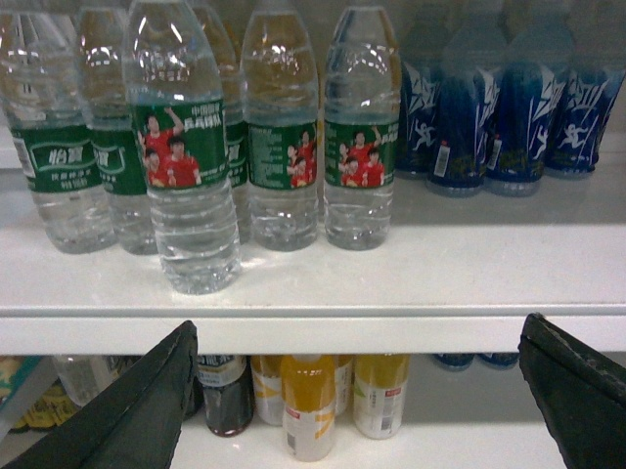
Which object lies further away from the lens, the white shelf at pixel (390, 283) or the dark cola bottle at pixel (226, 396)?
The dark cola bottle is more distant.
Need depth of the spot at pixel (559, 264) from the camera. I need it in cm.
It's roughly 35 cm from the lens.
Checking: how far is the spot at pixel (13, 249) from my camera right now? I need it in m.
That's 0.37 m.
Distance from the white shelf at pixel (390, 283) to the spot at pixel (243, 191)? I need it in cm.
It's about 15 cm.
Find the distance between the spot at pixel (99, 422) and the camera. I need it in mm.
It's about 66 mm away.
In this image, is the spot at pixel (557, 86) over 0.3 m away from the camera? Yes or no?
Yes.
